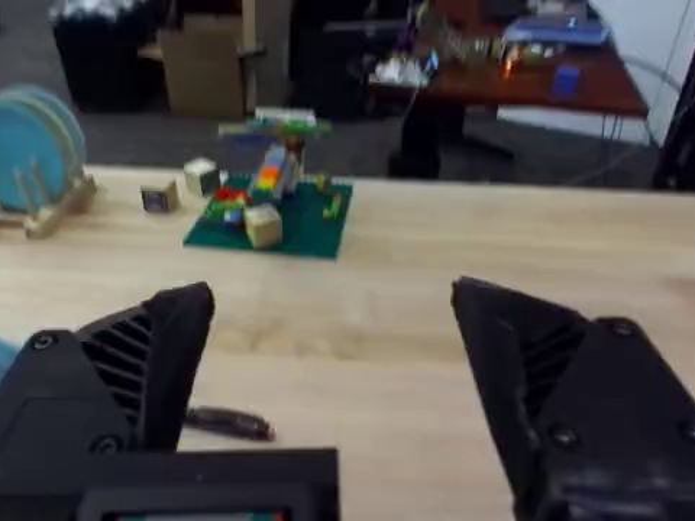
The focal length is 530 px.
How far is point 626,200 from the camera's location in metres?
0.65

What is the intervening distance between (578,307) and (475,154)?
2434mm

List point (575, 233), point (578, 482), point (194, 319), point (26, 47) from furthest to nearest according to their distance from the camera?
point (26, 47) → point (575, 233) → point (194, 319) → point (578, 482)

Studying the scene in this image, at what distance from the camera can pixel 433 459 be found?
35.1 centimetres

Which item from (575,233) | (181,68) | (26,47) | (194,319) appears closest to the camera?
(194,319)

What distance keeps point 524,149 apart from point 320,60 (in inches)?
50.15

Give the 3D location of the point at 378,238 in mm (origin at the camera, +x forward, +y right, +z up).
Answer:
(562, 33, 24)

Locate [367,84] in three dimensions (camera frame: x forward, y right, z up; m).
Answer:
(1.361, 0.049, 0.454)

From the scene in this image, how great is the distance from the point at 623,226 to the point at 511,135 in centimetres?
260.1

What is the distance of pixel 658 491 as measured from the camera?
9.7 centimetres

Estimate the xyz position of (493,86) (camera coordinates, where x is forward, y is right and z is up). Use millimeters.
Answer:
(1338, 364, 440)

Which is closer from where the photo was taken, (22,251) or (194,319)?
(194,319)

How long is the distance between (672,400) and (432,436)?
0.27 m

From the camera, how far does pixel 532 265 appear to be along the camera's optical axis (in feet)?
1.74

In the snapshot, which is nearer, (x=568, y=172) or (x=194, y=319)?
(x=194, y=319)

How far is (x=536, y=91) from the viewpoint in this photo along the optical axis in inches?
51.68

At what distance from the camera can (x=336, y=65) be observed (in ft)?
10.21

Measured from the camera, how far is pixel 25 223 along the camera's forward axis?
53.5cm

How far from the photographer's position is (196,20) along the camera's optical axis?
316.8cm

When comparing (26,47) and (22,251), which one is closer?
(22,251)

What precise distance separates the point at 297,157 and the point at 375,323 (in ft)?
0.74

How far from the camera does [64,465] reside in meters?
0.10

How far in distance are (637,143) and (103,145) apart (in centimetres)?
294.4
